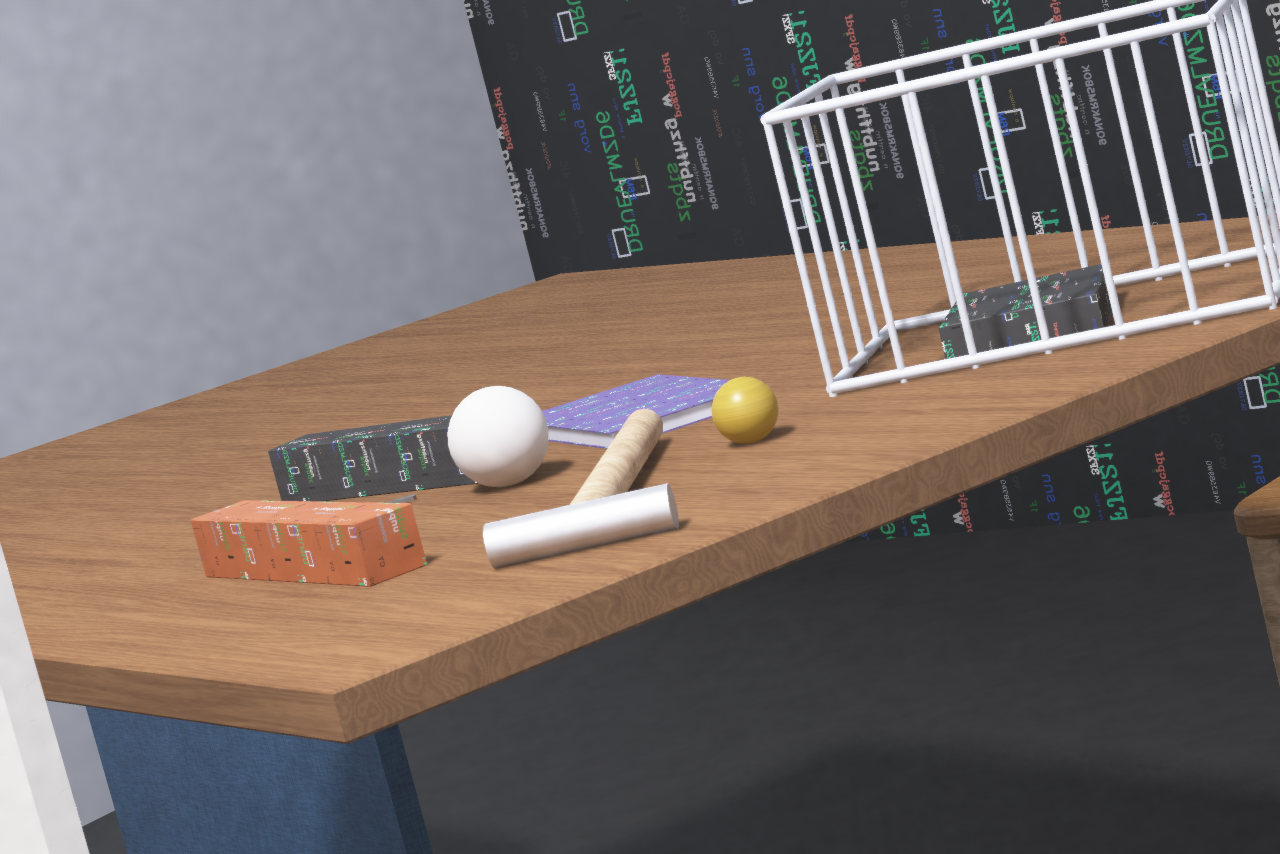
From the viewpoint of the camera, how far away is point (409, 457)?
227.8 cm

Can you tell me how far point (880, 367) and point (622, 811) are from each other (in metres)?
2.08

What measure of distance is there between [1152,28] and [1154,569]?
2811 mm

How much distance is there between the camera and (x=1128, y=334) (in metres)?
2.18

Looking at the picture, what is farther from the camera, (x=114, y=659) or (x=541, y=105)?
(x=541, y=105)

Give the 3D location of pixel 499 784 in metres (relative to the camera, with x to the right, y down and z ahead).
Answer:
(-0.193, 0.491, 4.596)

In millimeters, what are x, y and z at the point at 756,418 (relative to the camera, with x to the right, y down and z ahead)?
(74, -5, 2119)

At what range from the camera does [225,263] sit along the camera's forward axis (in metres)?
5.28

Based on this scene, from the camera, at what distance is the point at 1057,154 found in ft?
7.80

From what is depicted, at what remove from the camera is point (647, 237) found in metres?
5.66

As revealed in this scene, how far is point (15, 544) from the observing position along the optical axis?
2.50 meters

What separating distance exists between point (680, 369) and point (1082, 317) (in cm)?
40.2

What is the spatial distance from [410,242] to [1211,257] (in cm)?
334.1

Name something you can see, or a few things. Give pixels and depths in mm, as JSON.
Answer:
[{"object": "ball", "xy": [745, 410], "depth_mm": 2117}]

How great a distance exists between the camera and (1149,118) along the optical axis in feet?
7.03

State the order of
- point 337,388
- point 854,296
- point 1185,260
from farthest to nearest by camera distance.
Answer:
1. point 337,388
2. point 854,296
3. point 1185,260

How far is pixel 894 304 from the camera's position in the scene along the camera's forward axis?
2585 millimetres

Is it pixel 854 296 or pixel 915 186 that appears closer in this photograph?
pixel 854 296
